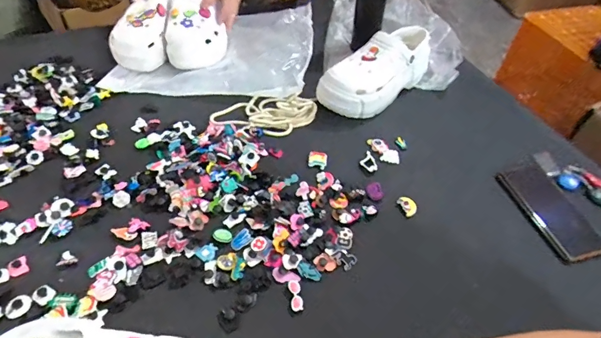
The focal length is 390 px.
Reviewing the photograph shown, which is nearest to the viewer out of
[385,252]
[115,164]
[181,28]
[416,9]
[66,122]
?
[385,252]

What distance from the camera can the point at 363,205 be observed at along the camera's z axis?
563mm

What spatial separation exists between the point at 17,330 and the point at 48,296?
0.102 metres

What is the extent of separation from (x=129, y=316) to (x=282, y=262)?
0.191m

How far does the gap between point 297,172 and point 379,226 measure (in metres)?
0.154

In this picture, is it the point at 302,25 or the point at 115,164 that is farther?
the point at 302,25

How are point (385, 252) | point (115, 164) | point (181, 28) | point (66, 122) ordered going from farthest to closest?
point (181, 28) → point (66, 122) → point (115, 164) → point (385, 252)

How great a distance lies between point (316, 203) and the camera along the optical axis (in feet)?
1.852

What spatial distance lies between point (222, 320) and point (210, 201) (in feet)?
0.578

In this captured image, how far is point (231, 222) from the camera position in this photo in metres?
0.537

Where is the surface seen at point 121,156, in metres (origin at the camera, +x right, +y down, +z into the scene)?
(-0.290, -0.020, 0.626)

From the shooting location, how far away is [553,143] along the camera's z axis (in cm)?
68.5

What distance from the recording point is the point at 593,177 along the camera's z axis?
0.612 meters

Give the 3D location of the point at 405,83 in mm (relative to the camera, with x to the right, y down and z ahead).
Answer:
(200, -165, 737)

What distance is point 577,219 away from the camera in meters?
0.567

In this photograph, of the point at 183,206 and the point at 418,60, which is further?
the point at 418,60

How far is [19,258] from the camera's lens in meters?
0.497

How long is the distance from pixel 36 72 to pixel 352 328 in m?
0.757

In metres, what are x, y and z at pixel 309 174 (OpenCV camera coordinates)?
(0.014, 0.008, 0.609)

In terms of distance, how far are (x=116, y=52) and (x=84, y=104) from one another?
0.128m

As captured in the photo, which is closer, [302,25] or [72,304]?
[72,304]

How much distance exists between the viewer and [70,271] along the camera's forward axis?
48.6cm

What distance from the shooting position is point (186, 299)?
465 mm
